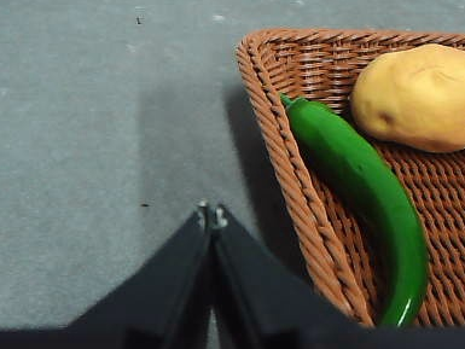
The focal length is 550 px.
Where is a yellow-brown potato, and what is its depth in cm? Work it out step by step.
Location: (429, 98)
Edges: (422, 148), (446, 47)
Apparent span = √((446 − 422)² + (148 − 47)²) = 104 px
True span ≈ 6.4 cm
Depth = focal length × true span / apparent span = 550 × 6.4 / 104 = 33.8 cm
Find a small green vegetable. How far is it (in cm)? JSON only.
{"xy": [343, 158], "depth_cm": 29.2}
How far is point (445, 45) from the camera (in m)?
0.373
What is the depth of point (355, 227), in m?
0.284
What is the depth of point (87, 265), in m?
0.266
